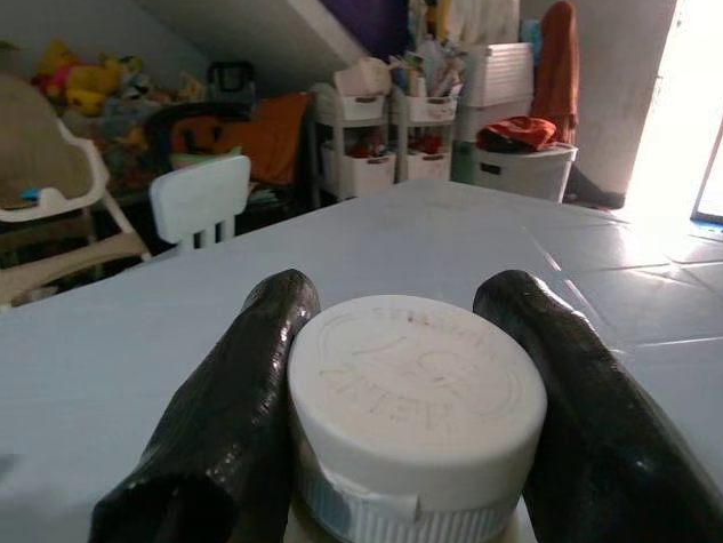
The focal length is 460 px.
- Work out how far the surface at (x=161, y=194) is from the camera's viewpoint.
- Depth: 1.041 m.
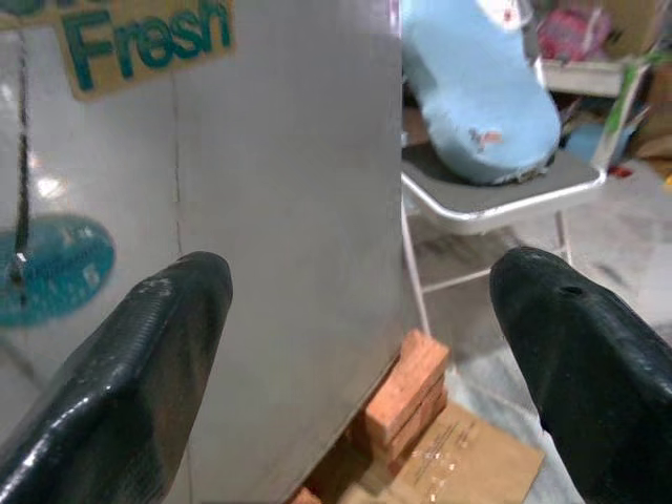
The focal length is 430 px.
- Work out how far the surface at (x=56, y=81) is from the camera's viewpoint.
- Depth: 0.226 m.
